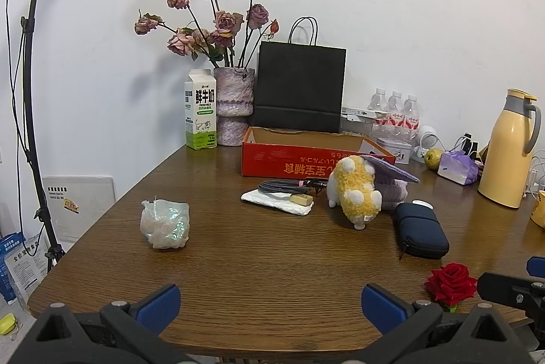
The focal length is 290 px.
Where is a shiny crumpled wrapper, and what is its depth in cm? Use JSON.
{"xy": [165, 224], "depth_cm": 30.6}
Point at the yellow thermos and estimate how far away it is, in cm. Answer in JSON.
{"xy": [511, 152], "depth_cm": 52.8}
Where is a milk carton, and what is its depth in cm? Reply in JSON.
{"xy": [200, 114], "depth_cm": 76.5}
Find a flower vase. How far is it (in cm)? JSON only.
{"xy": [234, 107], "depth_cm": 79.1}
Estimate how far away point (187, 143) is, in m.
0.835
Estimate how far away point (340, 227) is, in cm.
41.5
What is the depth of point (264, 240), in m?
0.372
